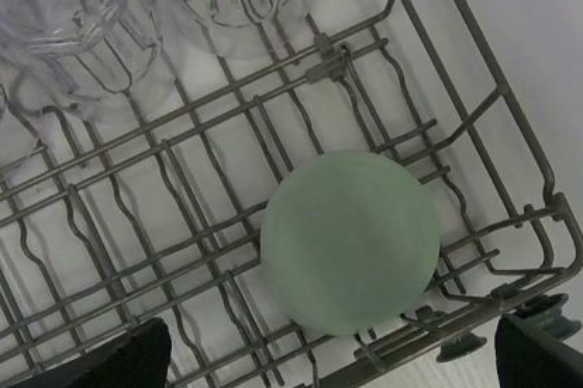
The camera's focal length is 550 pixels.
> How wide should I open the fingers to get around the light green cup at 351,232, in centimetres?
Roughly 6.1 centimetres.
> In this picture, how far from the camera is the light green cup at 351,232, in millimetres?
Roughly 183 millimetres.
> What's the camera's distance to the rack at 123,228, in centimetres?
Roughly 31.9 centimetres.
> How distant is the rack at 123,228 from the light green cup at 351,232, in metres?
Roughly 0.186 metres.
